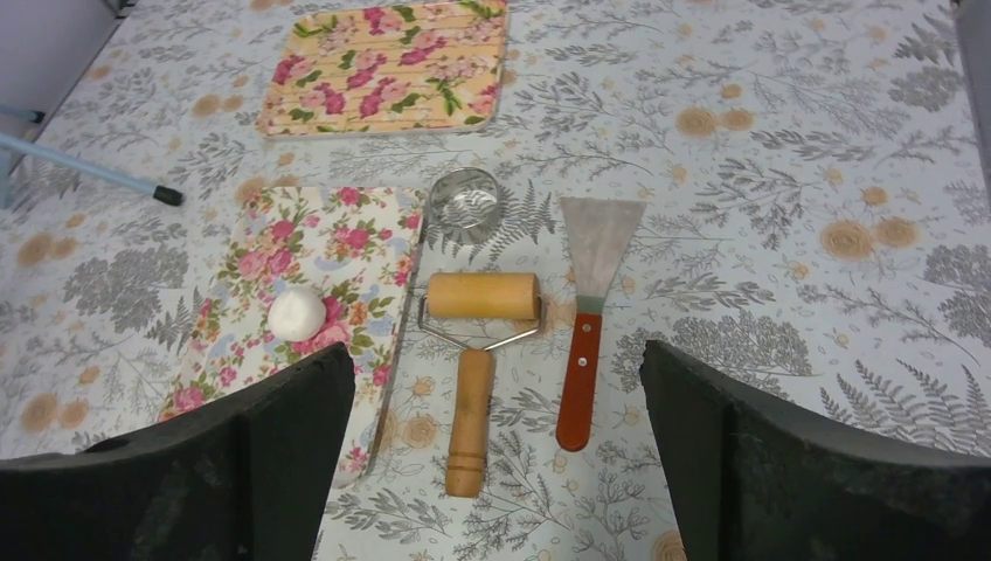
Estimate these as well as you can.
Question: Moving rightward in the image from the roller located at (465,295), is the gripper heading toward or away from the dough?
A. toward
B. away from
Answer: B

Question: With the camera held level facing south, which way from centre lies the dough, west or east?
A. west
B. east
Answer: B

